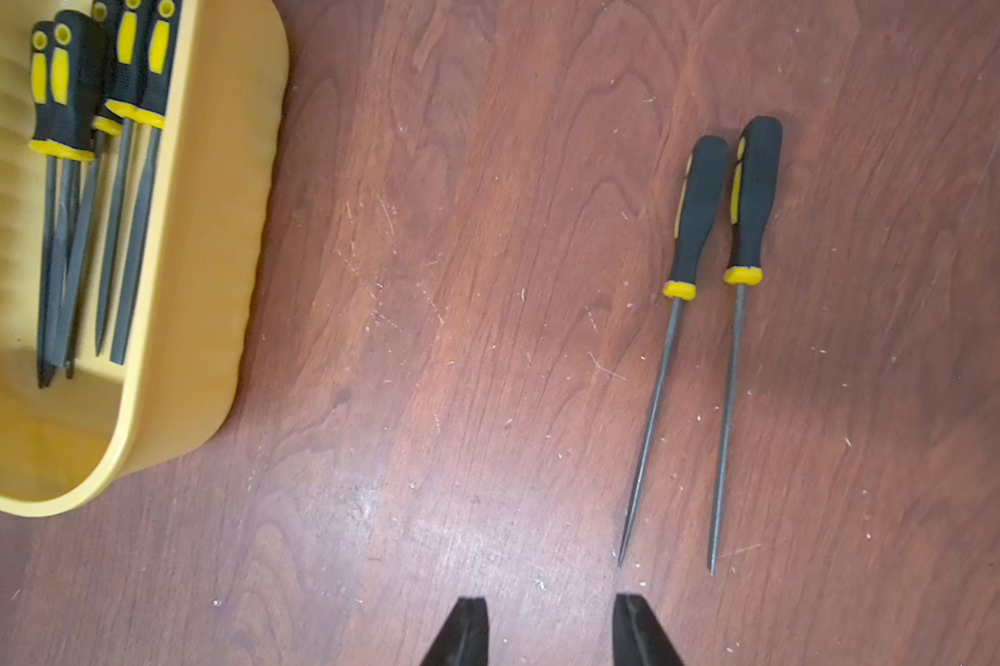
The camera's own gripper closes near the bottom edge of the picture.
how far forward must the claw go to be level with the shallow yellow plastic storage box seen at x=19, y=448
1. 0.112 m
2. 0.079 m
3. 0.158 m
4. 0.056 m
1
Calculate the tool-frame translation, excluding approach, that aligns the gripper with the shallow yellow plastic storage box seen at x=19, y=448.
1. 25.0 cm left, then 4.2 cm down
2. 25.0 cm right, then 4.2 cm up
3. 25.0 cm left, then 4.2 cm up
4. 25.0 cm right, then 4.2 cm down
1
